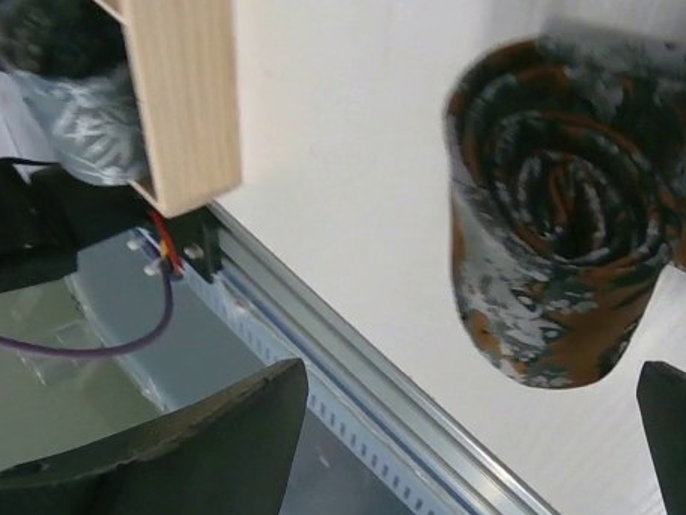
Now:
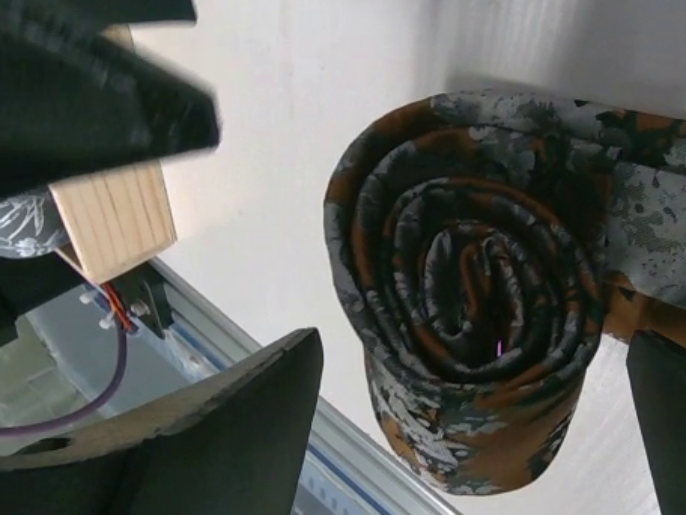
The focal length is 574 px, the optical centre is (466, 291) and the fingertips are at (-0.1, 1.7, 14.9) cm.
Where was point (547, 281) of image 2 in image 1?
[627, 201]
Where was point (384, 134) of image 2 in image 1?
[494, 66]
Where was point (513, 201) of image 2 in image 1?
[599, 133]
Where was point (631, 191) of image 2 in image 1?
out of view
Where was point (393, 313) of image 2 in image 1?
[502, 208]
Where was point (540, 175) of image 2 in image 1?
[627, 110]
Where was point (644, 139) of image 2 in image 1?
out of view
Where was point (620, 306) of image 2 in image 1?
out of view
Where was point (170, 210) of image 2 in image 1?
[241, 152]
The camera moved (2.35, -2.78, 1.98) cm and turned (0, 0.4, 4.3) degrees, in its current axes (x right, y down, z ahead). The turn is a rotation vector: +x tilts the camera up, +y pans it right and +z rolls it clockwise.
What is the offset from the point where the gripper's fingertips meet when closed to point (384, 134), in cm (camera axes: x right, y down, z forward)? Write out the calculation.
In image 1: (494, 66)
Lens distortion: small
Corrected for the turn = (494, 66) rotated by (0, -0.4, -4.3) degrees = (473, 65)
Disparity in x = 473 - 384 = 89 px
Pixels from centre = 473 - 466 = 7 px
Depth = (focal length * move right - pixels from centre * move ahead) / disparity = (574 * 2.35 - 7 * 1.98) / 89 = (1348.9 - 13.86) / 89 = 1335.04 / 89 = 15.0 cm
Right of the camera = (x - centre x) * depth / focal length = (384 - 466) * 15.0 / 574 = -2.1 cm
Down from the camera = (y - centre y) * depth / focal length = (134 - 291) * 15.0 / 574 = -4.1 cm
From the fingertips = (right, down, depth) - fingertips = (-2.1, -4.1, 15.0) - (-0.1, 1.7, 14.9) = (-2.0, -5.8, 0.1) cm
Between the fingers? no
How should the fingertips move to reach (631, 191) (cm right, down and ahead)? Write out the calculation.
In image 1: out of view, so can't triangulate
Depth ~ 13.7 cm
Right of the camera = (x - centre x) * depth / focal length = (631 - 466) * 13.7 / 574 = 3.9 cm
Down from the camera = (y - centre y) * depth / focal length = (191 - 291) * 13.7 / 574 = -2.4 cm
From the fingertips = (right, down, depth) - fingertips = (3.9, -2.4, 13.7) - (-0.1, 1.7, 14.9) = (4.0, -4.1, -1.2) cm
Between the fingers? no
